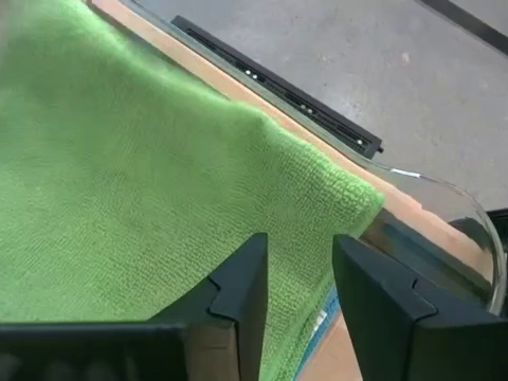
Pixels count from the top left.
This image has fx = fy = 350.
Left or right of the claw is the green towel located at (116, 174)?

left

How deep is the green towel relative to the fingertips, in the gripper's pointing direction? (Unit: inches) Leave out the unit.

2.8

